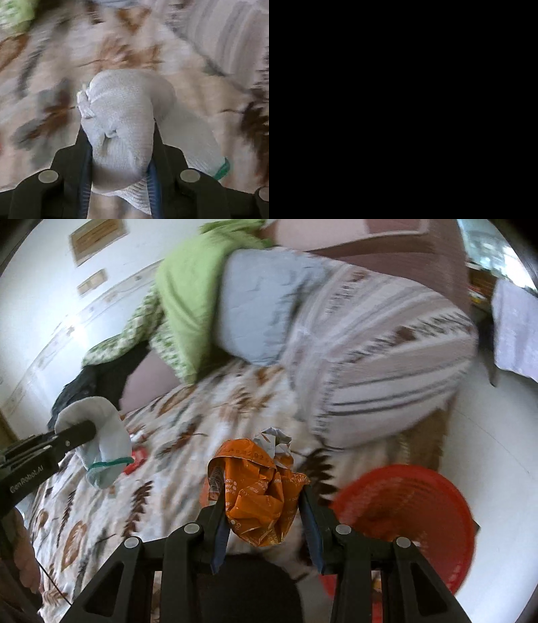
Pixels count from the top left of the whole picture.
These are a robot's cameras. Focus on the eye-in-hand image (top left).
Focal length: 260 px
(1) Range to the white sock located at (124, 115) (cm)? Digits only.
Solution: 9.4
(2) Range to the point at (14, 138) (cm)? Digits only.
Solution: 38.9
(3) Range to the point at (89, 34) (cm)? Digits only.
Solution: 53.3
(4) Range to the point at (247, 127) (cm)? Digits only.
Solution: 34.7
